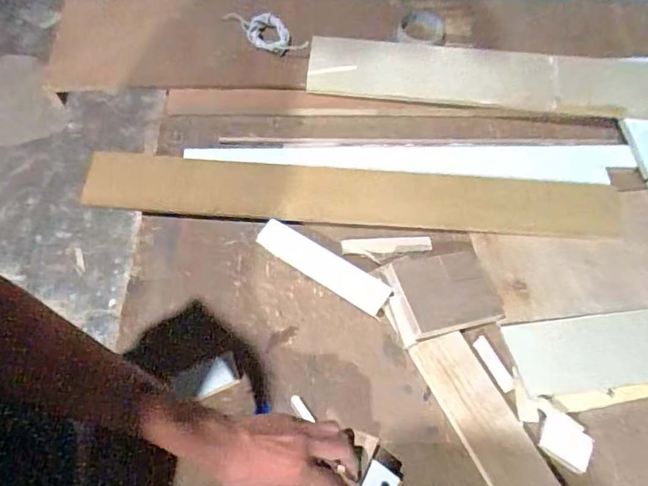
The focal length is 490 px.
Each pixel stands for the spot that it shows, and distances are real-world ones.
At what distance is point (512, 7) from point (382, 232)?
0.508 metres

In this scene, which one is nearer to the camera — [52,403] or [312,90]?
[52,403]

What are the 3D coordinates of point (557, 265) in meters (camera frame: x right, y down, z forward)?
(0.330, 0.032, 0.693)

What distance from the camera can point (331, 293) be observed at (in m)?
0.674

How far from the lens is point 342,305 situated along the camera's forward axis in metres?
0.668

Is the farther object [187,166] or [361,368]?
[187,166]

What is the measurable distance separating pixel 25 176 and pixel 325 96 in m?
1.296

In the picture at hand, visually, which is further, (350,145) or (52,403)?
(350,145)

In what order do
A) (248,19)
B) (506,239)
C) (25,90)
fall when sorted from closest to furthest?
(506,239) < (248,19) < (25,90)

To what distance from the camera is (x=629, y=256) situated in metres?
0.701

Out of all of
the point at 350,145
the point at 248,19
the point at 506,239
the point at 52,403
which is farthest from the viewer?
the point at 248,19

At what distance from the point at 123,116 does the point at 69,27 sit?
96.9cm

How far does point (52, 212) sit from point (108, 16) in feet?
3.020

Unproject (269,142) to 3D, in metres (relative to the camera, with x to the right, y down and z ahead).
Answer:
(-0.089, -0.164, 0.801)

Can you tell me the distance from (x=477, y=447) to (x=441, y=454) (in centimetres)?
4.4

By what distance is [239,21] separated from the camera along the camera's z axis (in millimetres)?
872

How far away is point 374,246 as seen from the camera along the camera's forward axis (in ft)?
2.345

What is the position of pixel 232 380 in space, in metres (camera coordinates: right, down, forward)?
(-0.114, 0.171, 0.614)

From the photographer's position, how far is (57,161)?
167.6cm

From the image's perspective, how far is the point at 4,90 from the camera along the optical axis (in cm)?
180.0

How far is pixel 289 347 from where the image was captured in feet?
2.098

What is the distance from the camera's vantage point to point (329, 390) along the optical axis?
2.018ft

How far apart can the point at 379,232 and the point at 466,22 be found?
44.9 centimetres
